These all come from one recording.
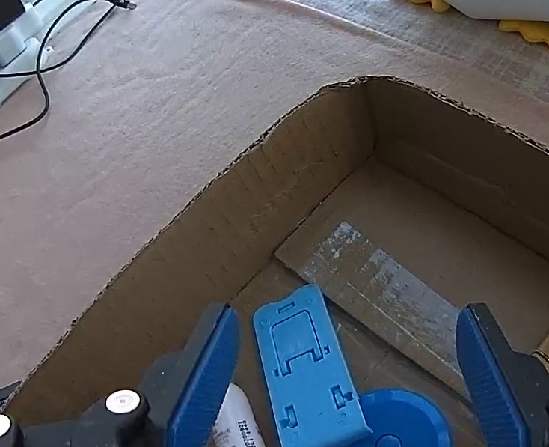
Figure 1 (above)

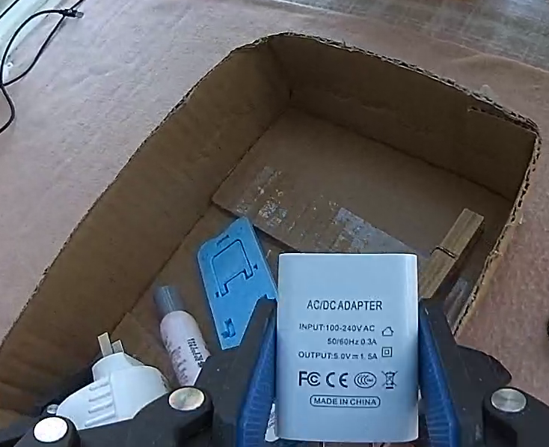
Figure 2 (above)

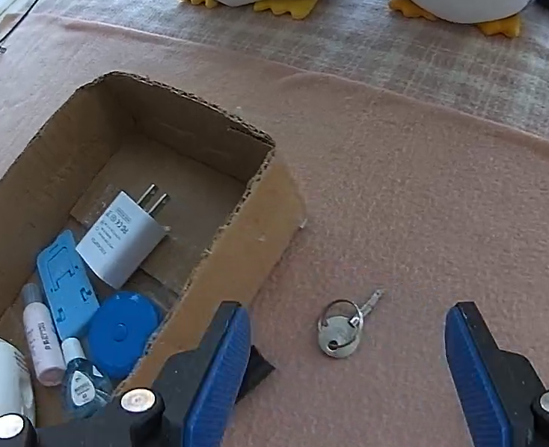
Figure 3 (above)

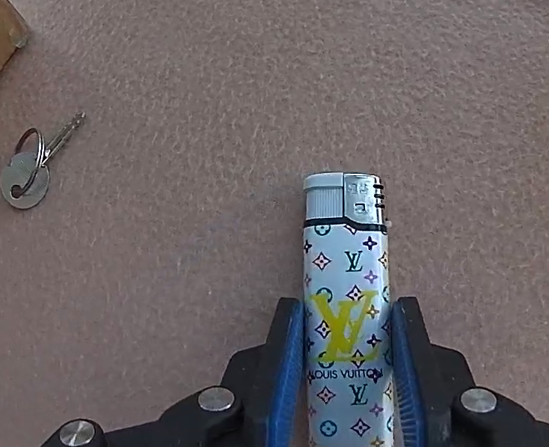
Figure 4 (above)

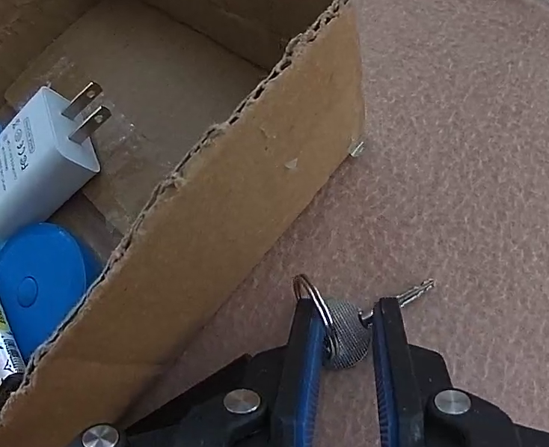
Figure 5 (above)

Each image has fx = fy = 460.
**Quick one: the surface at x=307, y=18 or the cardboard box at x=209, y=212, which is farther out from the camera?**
Ranking the cardboard box at x=209, y=212 and the surface at x=307, y=18 by depth, the farther comes out as the surface at x=307, y=18.

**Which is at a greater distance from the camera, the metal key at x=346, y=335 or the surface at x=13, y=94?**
Looking at the metal key at x=346, y=335 and the surface at x=13, y=94, the one further back is the surface at x=13, y=94.

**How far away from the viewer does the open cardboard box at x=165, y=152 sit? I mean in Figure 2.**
The open cardboard box at x=165, y=152 sits 0.240 meters from the camera.

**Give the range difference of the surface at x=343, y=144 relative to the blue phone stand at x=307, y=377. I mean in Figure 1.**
The surface at x=343, y=144 sits deeper in the scene than the blue phone stand at x=307, y=377, by 0.046 meters.

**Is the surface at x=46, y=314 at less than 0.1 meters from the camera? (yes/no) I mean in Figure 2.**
No.

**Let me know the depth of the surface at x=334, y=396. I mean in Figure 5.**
Seen from the camera, the surface at x=334, y=396 lies at a depth of 0.126 meters.

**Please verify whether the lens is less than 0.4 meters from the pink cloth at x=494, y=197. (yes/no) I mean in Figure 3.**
Yes.

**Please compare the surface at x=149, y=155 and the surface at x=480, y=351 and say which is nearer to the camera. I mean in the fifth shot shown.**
The nearer to the camera, of the surface at x=149, y=155 and the surface at x=480, y=351, is the surface at x=480, y=351.

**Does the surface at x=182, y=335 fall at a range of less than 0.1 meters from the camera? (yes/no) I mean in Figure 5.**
No.

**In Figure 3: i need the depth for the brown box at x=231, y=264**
Along the camera's viewing axis, the brown box at x=231, y=264 is 0.209 meters out.

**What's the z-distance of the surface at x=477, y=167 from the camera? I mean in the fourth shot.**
Looking through the camera, the surface at x=477, y=167 is about 0.131 meters away.

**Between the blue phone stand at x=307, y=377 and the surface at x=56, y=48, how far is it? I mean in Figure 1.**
The distance from the surface at x=56, y=48 to the blue phone stand at x=307, y=377 is 0.450 meters.

